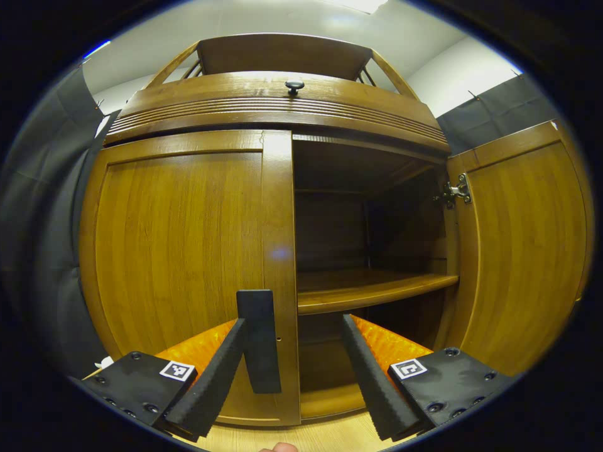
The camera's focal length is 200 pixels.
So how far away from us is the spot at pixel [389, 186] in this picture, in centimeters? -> 45.1 cm
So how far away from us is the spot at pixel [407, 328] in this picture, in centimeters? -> 36.6 cm
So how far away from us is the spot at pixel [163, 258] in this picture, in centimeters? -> 16.8 cm
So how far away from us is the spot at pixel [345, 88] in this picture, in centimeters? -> 25.6 cm
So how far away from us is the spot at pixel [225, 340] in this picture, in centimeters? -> 10.1 cm
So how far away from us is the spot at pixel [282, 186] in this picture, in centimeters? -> 20.5 cm
